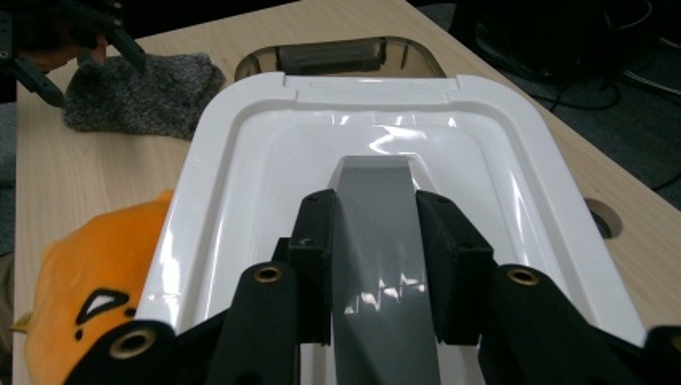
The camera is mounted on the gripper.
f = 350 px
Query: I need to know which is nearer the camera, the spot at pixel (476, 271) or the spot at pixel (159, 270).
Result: the spot at pixel (476, 271)
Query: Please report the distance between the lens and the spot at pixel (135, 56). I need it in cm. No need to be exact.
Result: 34 cm
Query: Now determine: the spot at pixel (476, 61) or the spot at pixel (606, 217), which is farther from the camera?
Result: the spot at pixel (476, 61)
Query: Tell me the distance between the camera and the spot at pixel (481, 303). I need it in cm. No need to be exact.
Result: 7 cm
